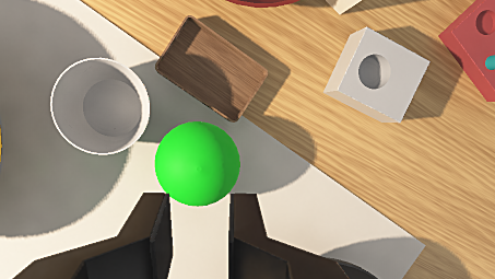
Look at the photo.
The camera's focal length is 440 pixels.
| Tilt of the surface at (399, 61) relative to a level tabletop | 0 deg |
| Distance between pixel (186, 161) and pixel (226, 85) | 3.6 in |
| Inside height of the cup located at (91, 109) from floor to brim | 2.0 in |
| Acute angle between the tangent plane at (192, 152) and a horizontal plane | 22 deg |
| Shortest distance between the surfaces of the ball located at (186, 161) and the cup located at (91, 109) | 0.6 in |
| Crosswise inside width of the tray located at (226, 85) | 1.9 in |
